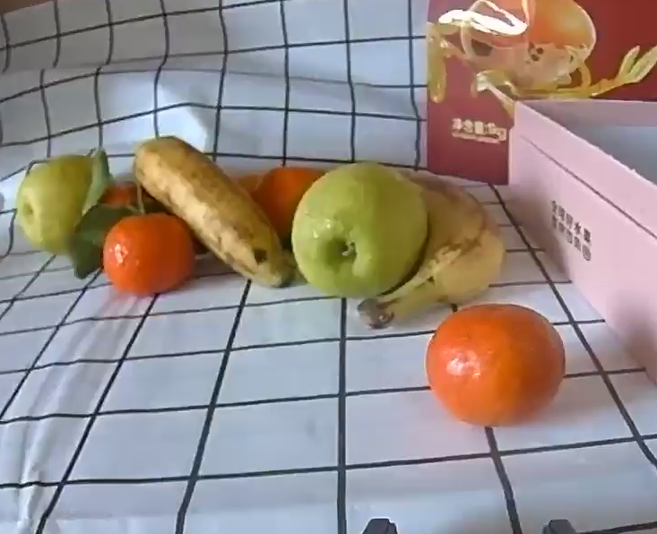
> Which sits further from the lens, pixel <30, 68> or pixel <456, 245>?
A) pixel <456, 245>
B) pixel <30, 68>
B)
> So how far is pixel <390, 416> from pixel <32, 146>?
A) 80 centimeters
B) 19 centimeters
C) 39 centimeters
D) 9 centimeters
C)
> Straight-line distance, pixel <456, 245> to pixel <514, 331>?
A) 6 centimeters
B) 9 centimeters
B)
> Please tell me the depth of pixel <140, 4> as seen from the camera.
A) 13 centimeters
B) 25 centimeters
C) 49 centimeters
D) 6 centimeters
C)
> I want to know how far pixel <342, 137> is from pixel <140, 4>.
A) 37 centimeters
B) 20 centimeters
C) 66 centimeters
B)
